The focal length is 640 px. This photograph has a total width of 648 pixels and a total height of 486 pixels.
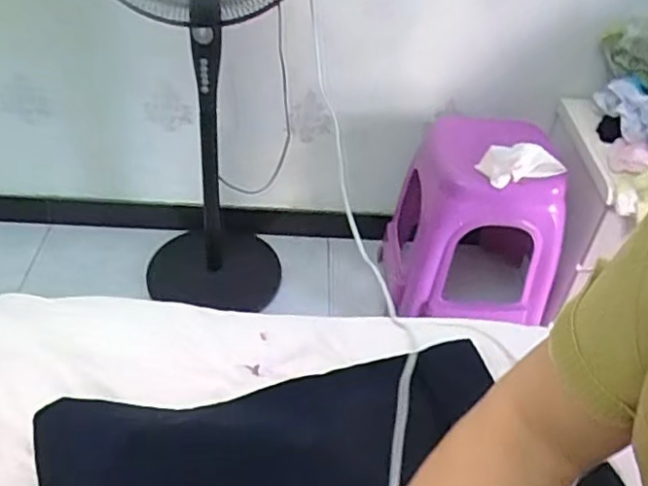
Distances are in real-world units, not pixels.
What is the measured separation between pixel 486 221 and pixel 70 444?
0.971m

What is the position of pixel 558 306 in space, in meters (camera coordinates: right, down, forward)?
(0.550, 0.150, 1.492)

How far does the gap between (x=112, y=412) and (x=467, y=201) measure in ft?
2.861

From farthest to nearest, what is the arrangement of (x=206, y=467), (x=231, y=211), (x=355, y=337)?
(x=231, y=211) > (x=355, y=337) > (x=206, y=467)

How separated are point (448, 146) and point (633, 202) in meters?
0.439

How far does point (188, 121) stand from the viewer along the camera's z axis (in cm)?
176.9

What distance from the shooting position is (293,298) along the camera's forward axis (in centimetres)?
178.0

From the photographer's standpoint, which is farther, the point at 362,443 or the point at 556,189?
the point at 556,189

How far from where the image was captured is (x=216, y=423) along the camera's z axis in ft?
2.164

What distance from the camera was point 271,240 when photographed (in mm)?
1882

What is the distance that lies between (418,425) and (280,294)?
108.8 centimetres

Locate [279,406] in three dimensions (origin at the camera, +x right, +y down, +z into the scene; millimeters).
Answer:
(-47, 174, 674)

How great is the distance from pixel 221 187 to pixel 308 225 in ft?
0.958

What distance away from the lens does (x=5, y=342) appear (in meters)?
0.733

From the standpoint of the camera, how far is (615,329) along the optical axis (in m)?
0.296

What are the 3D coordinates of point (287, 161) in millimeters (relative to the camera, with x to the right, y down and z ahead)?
(-91, -203, 1590)

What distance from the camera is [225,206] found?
71.03 inches

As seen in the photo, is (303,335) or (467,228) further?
(467,228)

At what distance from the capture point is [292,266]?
1.777m

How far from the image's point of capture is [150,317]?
784 mm

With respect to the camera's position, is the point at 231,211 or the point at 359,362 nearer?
the point at 359,362

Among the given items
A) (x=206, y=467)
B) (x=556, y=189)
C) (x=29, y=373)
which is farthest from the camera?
(x=556, y=189)

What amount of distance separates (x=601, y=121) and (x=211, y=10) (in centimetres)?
86.9
